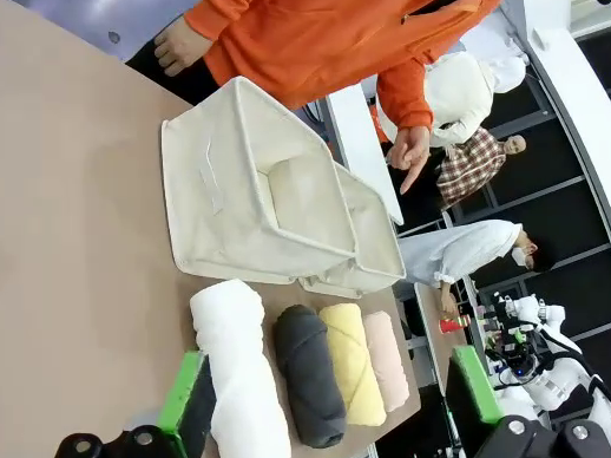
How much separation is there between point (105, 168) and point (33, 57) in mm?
162

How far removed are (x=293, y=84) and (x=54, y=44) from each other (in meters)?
0.483

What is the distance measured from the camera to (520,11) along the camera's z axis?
322.8 centimetres

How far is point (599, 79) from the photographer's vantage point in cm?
363.9

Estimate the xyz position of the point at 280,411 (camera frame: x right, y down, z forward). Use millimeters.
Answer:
(-30, 205, 452)

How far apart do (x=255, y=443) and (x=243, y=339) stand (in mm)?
115

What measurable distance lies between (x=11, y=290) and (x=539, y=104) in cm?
487.7

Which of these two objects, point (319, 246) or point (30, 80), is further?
point (319, 246)

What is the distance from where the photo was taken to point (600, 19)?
345.2cm

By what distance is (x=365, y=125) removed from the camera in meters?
1.820

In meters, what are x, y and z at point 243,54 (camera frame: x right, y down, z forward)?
(-0.122, -0.337, 0.778)

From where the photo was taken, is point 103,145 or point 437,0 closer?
point 103,145

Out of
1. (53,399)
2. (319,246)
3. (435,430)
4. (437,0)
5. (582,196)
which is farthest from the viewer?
(582,196)

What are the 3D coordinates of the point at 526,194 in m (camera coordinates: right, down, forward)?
(2.408, -0.395, 4.232)

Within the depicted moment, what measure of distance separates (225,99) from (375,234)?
566mm

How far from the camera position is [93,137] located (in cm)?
44.6

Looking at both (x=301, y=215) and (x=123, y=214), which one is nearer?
(x=123, y=214)

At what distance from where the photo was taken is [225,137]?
50.0 cm

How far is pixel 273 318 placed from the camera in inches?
25.58

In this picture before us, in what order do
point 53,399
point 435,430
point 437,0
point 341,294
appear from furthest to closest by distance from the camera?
point 435,430 → point 341,294 → point 437,0 → point 53,399

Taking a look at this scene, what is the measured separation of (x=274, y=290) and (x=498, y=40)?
13.192 feet

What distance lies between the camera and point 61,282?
1.155 ft

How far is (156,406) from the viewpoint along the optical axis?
393 mm
